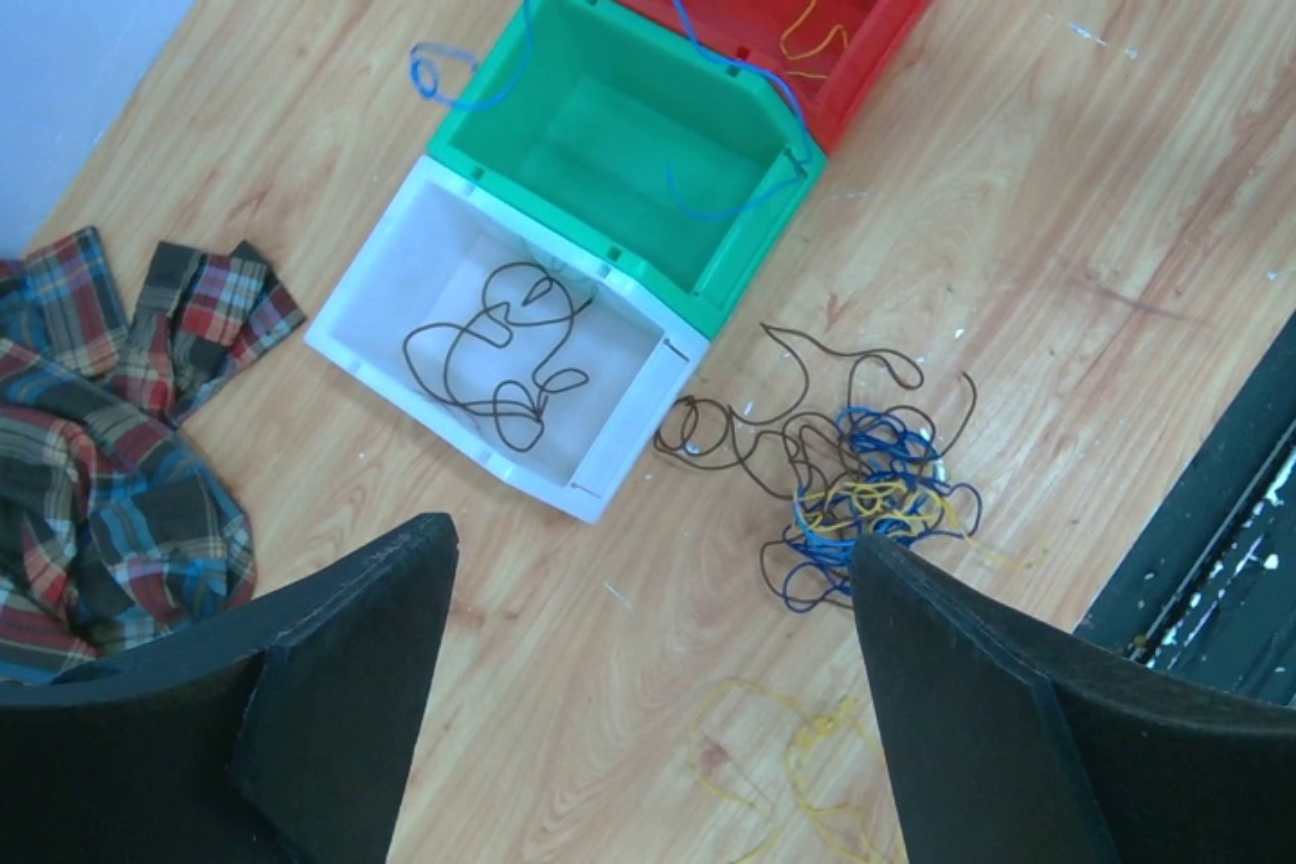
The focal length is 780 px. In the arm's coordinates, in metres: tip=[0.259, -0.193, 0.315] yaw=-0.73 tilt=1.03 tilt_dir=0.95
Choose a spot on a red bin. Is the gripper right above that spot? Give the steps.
Red bin: pixel (823, 44)
Going straight down, the gripper lands at: (753, 551)
Error right in the picture ~ 0.044 m
Error up in the picture ~ 0.301 m
Picture right, in the arm's axes = (cos(yaw), sin(yaw)) = (cos(-0.73), sin(-0.73)) = (0.745, -0.667)
Picture up, in the arm's axes = (-sin(yaw), cos(yaw)) = (0.667, 0.745)
Move = error right * picture right + error up * picture up = 0.044 * (0.745, -0.667) + 0.301 * (0.667, 0.745) = (0.234, 0.195) m
Target = tip + move = (0.259, -0.193) + (0.234, 0.195) = (0.493, 0.002) m
Length of the move = sqrt(0.234**2 + 0.195**2) = 0.305 m
Lined up (within 0.02 m)? 0.305 >= 0.02, so no
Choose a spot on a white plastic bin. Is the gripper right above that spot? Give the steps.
White plastic bin: pixel (447, 234)
Going straight down, the gripper lands at: (753, 551)
Error right in the picture ~ -0.176 m
Error up in the picture ~ 0.181 m
Picture right, in the arm's axes = (cos(yaw), sin(yaw)) = (cos(-0.73), sin(-0.73)) = (0.745, -0.667)
Picture up, in the arm's axes = (-sin(yaw), cos(yaw)) = (0.667, 0.745)
Move = error right * picture right + error up * picture up = -0.176 * (0.745, -0.667) + 0.181 * (0.667, 0.745) = (-0.010, 0.252) m
Target = tip + move = (0.259, -0.193) + (-0.010, 0.252) = (0.249, 0.059) m
Length of the move = sqrt((-0.010)**2 + 0.252**2) = 0.252 m
Lined up (within 0.02 m)? 0.252 >= 0.02, so no
